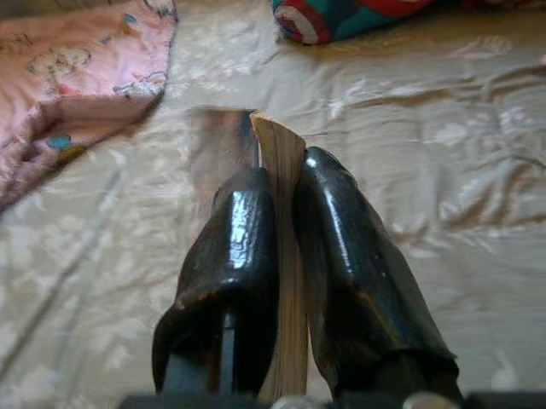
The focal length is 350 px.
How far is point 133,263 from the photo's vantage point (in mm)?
495

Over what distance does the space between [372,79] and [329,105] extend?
127mm

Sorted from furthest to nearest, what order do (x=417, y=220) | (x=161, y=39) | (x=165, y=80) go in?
(x=161, y=39)
(x=165, y=80)
(x=417, y=220)

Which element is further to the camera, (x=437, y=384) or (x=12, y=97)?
(x=12, y=97)

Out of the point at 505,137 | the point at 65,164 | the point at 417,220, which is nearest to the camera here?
the point at 417,220

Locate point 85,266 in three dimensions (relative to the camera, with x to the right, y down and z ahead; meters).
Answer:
(-0.276, 0.096, 0.502)

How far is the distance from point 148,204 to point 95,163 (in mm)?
179

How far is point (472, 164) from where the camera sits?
0.54m

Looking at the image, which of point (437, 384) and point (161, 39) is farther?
point (161, 39)

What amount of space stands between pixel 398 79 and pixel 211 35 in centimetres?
56.1

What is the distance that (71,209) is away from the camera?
1.907ft

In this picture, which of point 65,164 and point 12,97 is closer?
point 65,164

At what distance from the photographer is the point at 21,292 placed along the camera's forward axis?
0.48 metres

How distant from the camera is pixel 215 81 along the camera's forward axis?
2.655 feet

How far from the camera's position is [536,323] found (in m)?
0.37

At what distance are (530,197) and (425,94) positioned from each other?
290mm

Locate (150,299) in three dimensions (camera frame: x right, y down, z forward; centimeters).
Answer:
(-16.2, 13.2, 45.4)

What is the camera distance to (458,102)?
643mm

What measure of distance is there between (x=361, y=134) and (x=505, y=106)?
271 mm

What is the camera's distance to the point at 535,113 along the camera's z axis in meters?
0.60

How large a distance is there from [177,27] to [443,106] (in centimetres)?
80.7

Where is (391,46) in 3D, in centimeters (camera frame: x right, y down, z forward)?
(28.7, -37.2, 80.6)

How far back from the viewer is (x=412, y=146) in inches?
23.08
